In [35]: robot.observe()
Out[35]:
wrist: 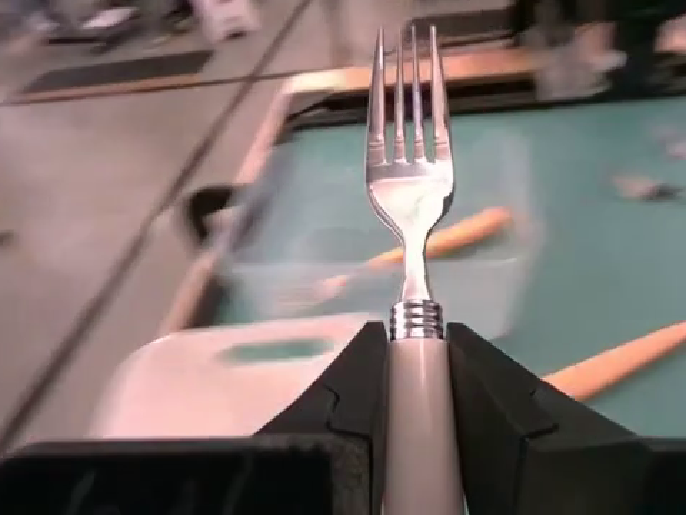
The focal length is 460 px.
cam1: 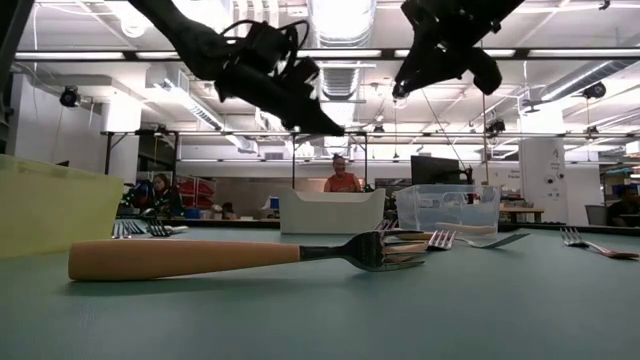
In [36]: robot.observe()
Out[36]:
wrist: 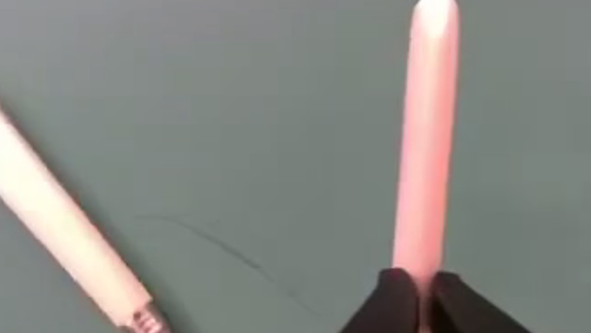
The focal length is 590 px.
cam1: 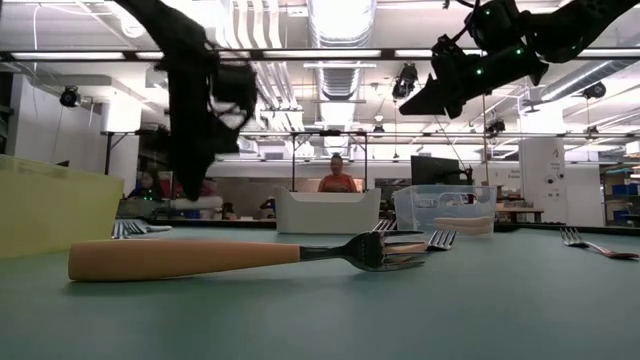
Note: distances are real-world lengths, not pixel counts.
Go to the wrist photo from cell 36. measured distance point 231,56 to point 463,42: 5.8 cm
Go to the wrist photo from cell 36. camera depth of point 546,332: 13.8 cm
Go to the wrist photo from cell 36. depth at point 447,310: 8.4 cm
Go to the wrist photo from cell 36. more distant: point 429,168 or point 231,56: point 231,56
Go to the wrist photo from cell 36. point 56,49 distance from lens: 16.2 cm
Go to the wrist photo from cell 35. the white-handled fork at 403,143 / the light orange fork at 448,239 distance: 24.3 cm
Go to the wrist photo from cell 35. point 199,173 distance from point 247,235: 192.5 cm
